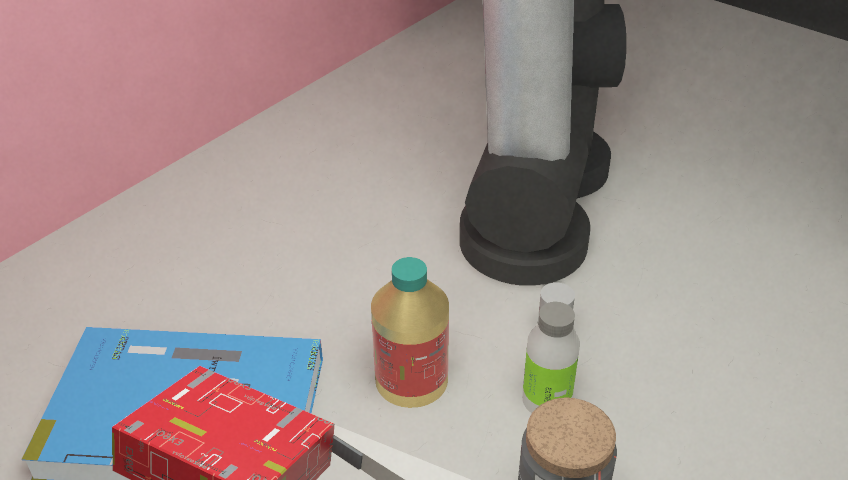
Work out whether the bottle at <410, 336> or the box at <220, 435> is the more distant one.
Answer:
the bottle
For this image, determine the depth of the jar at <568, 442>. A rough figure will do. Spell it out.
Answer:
sixty-nine centimetres
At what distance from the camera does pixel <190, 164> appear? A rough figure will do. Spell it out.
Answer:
one hundred fifteen centimetres
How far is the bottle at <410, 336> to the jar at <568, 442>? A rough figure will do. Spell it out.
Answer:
seventeen centimetres
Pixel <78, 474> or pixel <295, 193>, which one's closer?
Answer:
pixel <78, 474>
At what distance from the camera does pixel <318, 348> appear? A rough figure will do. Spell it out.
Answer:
eighty-seven centimetres
